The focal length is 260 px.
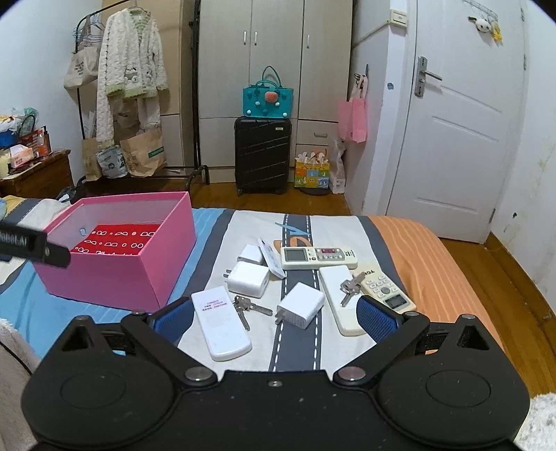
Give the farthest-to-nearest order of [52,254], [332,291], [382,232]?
[382,232], [332,291], [52,254]

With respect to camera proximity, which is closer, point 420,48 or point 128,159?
point 420,48

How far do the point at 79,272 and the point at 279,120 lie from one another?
4.826ft

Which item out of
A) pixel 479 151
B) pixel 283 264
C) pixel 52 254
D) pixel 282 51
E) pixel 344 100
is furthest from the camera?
pixel 344 100

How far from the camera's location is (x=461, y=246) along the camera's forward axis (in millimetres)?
1330

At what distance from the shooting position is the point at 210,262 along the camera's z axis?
0.443 m

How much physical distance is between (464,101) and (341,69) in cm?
88.4

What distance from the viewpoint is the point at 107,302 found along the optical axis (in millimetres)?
324

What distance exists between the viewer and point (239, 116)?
1603 mm

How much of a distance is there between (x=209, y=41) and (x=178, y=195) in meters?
1.540

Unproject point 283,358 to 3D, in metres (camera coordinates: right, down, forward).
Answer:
(0.008, 0.141, 0.293)

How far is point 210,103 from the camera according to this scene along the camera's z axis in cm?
153.9

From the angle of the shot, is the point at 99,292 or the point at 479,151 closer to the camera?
the point at 99,292

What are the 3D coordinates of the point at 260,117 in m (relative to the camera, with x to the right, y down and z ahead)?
(-0.101, -0.792, 1.499)

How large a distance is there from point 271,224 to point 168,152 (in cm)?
159.4

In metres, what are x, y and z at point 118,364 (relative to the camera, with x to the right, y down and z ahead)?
(-0.041, 0.032, 0.053)

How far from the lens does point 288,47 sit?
4.479ft

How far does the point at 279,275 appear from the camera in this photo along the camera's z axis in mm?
406

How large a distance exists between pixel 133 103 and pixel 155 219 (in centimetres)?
158.0

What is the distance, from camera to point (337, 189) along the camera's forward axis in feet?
6.041

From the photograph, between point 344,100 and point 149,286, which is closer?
point 149,286

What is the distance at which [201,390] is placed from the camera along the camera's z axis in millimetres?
52

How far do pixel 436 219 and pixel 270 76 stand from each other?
1.383 m
